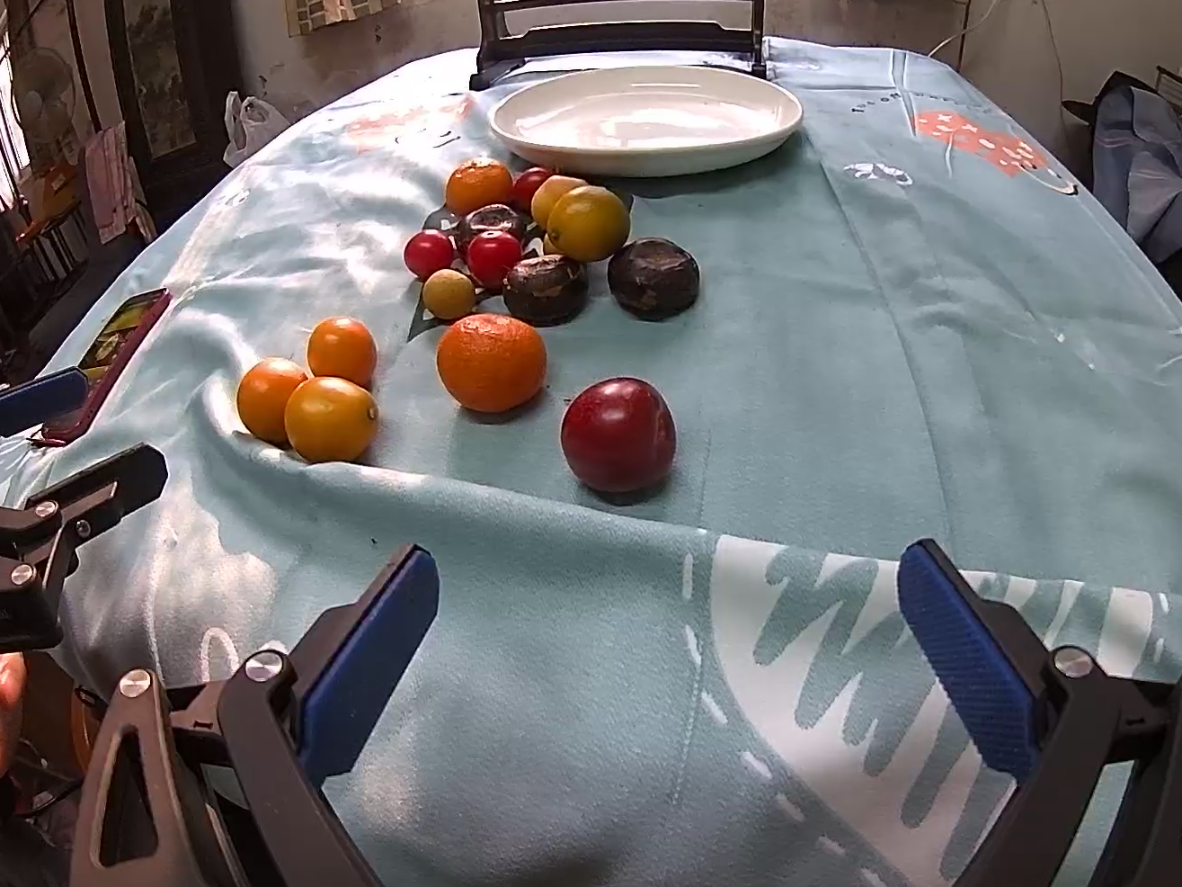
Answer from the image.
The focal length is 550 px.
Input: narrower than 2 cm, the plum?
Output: no
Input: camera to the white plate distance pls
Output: I'd say 44.8 cm.
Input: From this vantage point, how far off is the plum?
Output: 17.5 cm.
